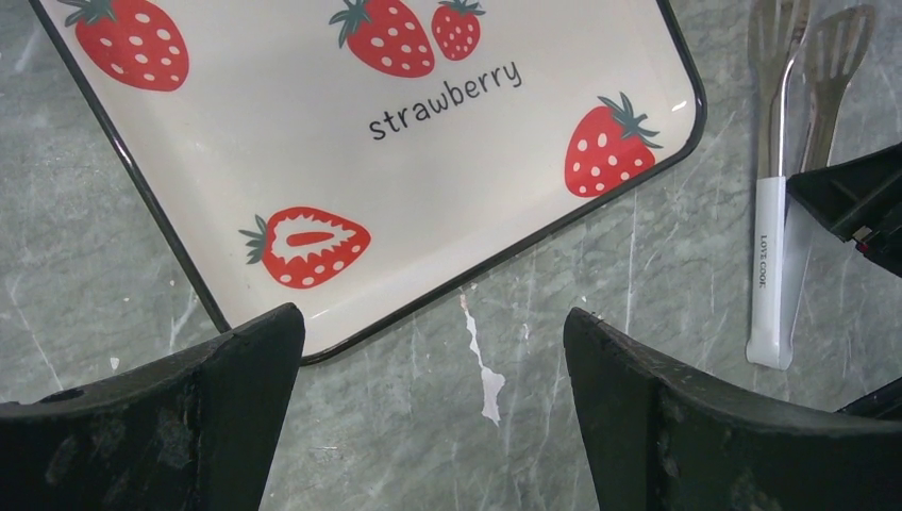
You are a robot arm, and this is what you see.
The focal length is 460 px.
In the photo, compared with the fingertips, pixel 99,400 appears lower.
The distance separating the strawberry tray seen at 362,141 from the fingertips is 6.2 inches.
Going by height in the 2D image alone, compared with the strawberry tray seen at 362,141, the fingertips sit lower.
